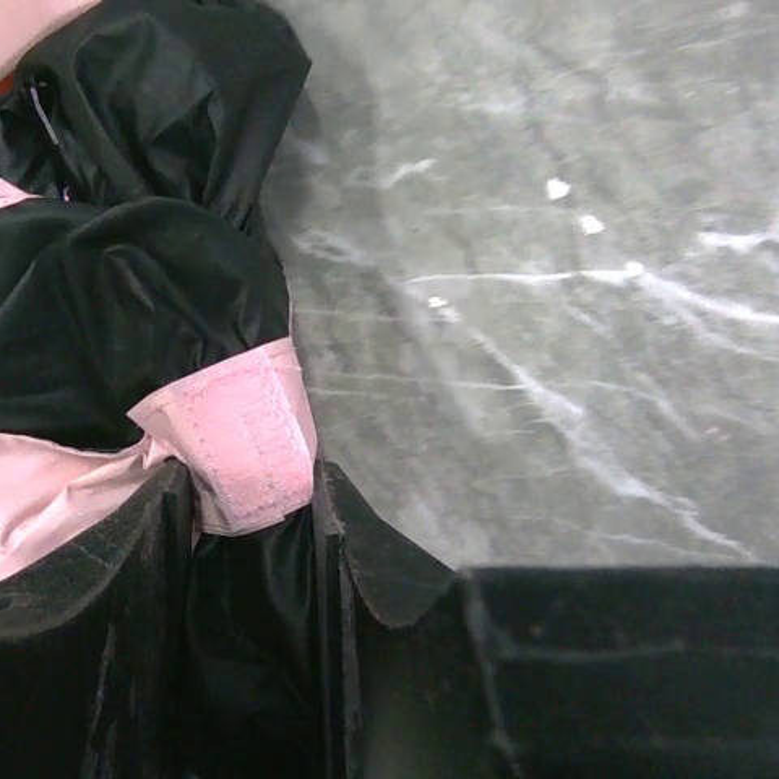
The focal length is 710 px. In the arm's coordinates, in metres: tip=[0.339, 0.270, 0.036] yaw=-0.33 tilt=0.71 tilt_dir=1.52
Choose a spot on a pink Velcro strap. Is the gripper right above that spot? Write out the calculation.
Pink Velcro strap: pixel (228, 417)
Going straight down, the gripper lands at: (258, 474)
Offset right in the image ≈ 0.000 m
Offset up in the image ≈ 0.017 m
Image right, in the arm's axes = (cos(yaw), sin(yaw)) = (cos(-0.33), sin(-0.33)) = (0.946, -0.324)
Image up, in the arm's axes = (-sin(yaw), cos(yaw)) = (0.324, 0.946)
Move = offset right × image right + offset up × image up = 0.000 × (0.946, -0.324) + 0.017 × (0.324, 0.946) = (0.006, 0.016) m
New position = tip + move = (0.339, 0.270) + (0.006, 0.016) = (0.345, 0.286) m
Length of the move = √(0.006² + 0.016²) = 0.017 m
Lined up (within 0.02 m)? 0.017 < 0.02, so yes
